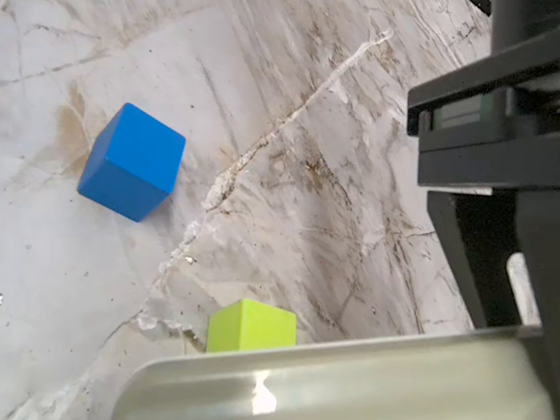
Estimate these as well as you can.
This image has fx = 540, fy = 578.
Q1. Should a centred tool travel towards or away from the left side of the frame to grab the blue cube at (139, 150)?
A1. Towards

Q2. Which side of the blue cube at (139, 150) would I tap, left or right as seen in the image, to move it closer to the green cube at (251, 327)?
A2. Left

